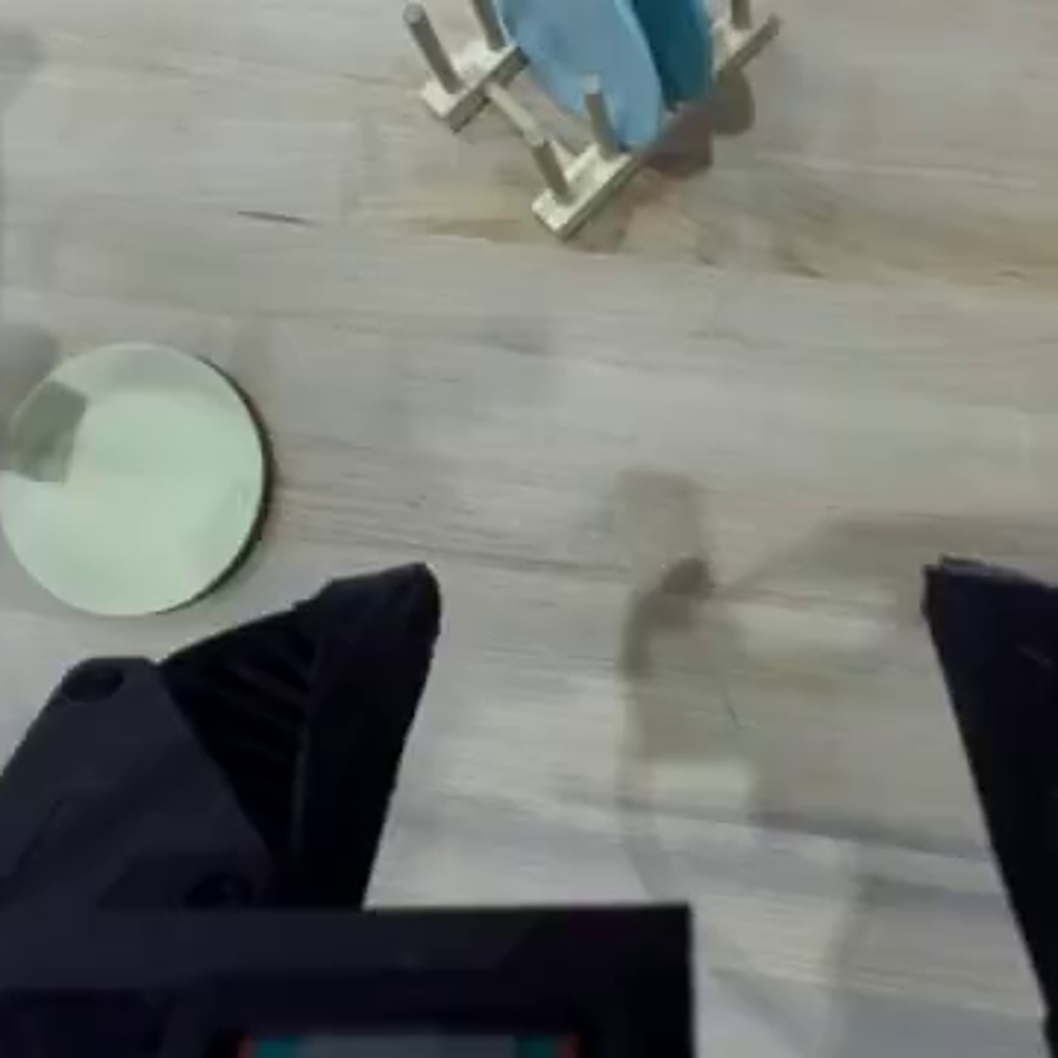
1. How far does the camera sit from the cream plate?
0.456 meters.
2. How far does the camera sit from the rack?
0.437 meters.
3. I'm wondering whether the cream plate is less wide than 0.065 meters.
No.
